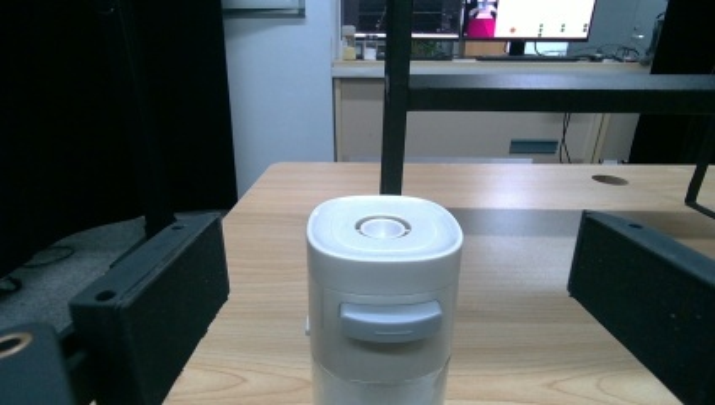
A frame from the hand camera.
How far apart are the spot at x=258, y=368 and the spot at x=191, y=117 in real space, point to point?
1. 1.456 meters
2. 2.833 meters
1. 1.456 meters
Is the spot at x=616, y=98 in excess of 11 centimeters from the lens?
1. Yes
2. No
1. Yes
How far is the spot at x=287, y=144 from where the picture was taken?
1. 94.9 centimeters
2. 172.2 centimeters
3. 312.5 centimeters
2. 172.2 centimeters
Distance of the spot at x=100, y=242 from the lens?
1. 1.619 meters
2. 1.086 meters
1. 1.619 meters
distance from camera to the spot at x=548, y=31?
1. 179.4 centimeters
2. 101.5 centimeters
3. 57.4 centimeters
1. 179.4 centimeters
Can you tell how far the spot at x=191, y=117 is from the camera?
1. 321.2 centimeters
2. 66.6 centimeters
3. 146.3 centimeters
3. 146.3 centimeters
